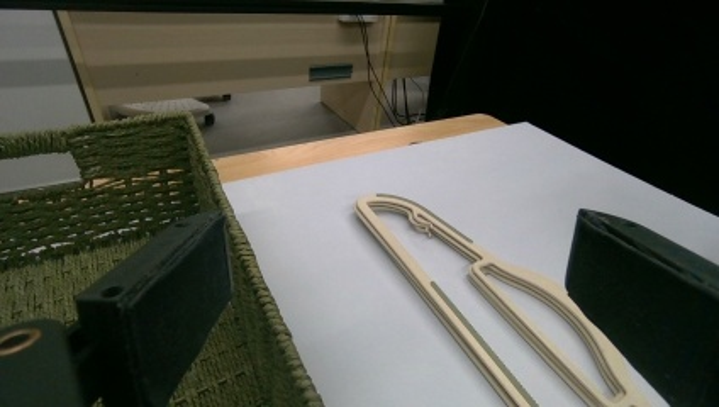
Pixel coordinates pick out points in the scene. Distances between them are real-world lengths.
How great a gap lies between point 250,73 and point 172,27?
0.301 m

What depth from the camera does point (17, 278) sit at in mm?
298

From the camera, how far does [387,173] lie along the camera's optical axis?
1.668ft

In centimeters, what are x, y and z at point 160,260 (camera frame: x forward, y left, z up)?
(6.8, 3.7, -1.1)

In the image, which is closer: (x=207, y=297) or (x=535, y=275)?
(x=207, y=297)

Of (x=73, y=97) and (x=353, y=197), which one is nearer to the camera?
(x=353, y=197)

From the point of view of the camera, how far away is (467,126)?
2.339 feet

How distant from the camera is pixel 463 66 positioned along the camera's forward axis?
1432mm

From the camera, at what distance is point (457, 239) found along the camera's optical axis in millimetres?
397

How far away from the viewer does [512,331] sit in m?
0.317

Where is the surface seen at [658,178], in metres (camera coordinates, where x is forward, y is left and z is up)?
(0.973, -0.797, 0.066)

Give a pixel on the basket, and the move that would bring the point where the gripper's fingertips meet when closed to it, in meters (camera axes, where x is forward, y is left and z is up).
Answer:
(104, 194), offset (0.206, 0.234, 0.016)

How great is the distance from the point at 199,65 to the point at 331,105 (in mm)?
951

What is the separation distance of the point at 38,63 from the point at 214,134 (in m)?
0.774

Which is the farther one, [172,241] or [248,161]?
[248,161]

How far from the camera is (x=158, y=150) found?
32.3cm

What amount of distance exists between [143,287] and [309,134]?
1906 mm

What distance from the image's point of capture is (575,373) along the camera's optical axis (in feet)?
0.935
